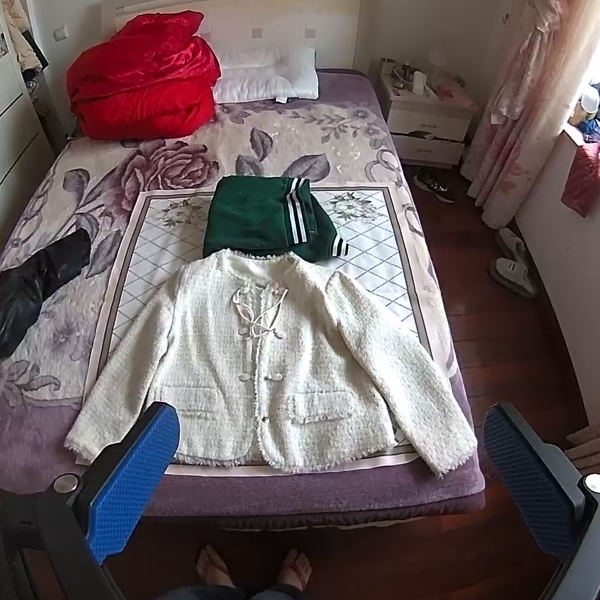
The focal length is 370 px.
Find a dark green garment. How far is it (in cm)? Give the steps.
Pixel: (257, 215)
Edge pixels: (208, 215), (331, 221)
Span in pixels = sqrt((331 - 208)**2 + (221 - 215)**2) = 123 px
Actual span ~ 33.5 cm
Depth = focal length * actual span / span in pixels = 370 * 33.5 / 123 = 100.8 cm
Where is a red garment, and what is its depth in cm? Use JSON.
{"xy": [145, 82], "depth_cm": 109.0}
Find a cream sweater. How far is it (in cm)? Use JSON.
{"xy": [276, 359], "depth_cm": 78.8}
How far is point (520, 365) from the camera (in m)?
1.30
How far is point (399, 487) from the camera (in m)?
0.66
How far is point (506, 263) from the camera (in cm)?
153.2
